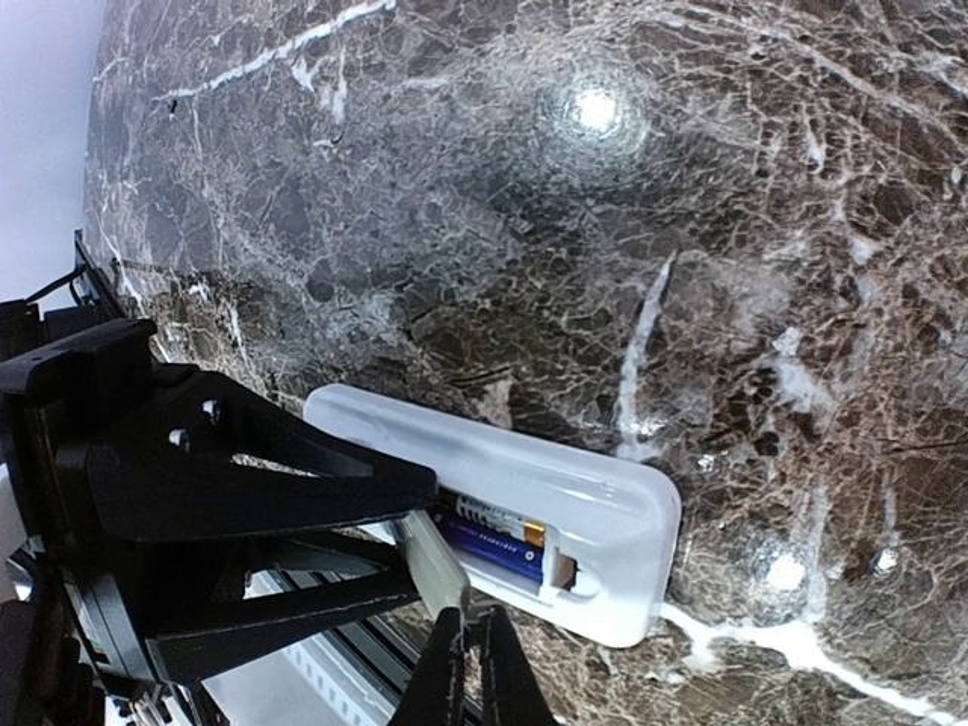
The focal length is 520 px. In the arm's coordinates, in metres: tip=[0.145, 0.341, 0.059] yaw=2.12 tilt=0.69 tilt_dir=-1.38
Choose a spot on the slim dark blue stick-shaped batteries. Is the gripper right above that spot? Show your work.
Slim dark blue stick-shaped batteries: pixel (499, 549)
Going straight down, the gripper lands at: (550, 558)
Offset right in the image ≈ -0.016 m
Offset up in the image ≈ -0.004 m
Image right, in the arm's axes = (cos(yaw), sin(yaw)) = (cos(2.12), sin(2.12)) = (-0.522, 0.853)
Image up, in the arm's axes = (-sin(yaw), cos(yaw)) = (-0.853, -0.522)
Move = offset right × image right + offset up × image up = -0.016 × (-0.522, 0.853) + (-0.004) × (-0.853, -0.522) = (0.012, -0.012) m
Goal = tip + move = (0.145, 0.341) + (0.012, -0.012) = (0.157, 0.329) m
Length of the move = √(0.012² + (-0.012)²) = 0.017 m
Lined up (within 0.02 m)? 0.017 < 0.02, so yes
